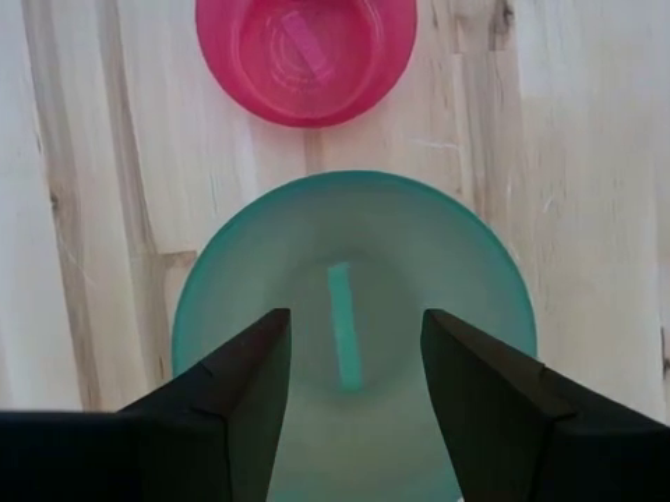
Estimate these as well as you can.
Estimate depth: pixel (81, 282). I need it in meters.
0.278 m.
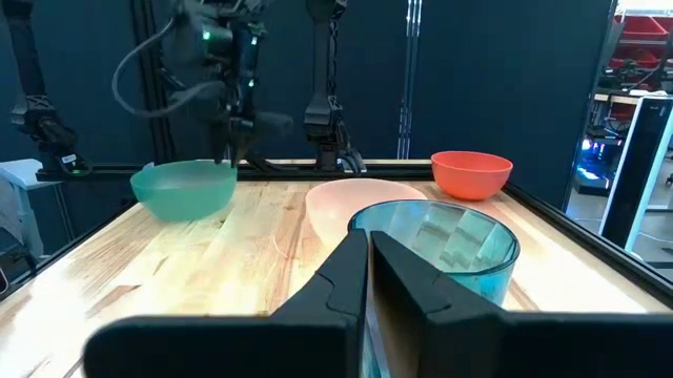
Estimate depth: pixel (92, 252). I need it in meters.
0.464 m.
